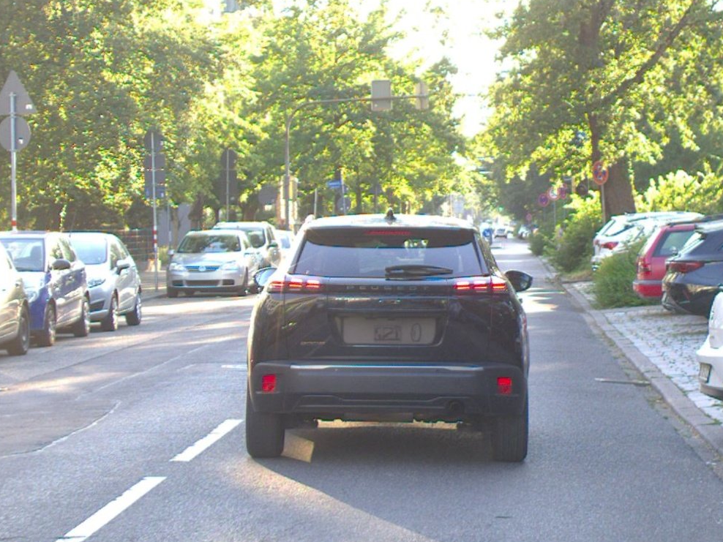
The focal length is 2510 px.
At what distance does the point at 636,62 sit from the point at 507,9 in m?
6.56

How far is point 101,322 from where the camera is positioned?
3474 centimetres

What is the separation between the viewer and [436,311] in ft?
48.0

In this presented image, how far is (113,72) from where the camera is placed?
57961mm

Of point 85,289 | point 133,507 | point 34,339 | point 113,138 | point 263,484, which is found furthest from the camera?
point 113,138

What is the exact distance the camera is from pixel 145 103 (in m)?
57.3

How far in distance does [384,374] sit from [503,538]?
2859mm

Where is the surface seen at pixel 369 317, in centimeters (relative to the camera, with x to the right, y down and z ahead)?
(5, 27, 1478)

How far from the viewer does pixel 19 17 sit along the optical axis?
57108 mm

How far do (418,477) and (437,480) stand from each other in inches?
11.1

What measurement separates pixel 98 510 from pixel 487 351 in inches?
110

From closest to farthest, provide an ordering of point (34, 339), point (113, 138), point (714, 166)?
point (34, 339)
point (113, 138)
point (714, 166)

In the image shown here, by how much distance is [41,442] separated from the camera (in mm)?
16721

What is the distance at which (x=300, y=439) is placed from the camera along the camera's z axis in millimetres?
15242

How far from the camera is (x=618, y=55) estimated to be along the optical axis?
63.0m

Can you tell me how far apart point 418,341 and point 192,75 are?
4355cm

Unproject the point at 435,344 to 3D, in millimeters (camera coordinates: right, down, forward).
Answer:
(436, 432, 14723)

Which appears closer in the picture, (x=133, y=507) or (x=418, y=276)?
(x=133, y=507)

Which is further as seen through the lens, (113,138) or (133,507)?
(113,138)

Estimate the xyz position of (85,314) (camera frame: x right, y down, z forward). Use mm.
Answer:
(-3656, 574, 33152)

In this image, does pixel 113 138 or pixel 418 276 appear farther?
pixel 113 138

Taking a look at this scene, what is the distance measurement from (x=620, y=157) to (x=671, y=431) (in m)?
45.3

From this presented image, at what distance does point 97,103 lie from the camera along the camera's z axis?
188 ft
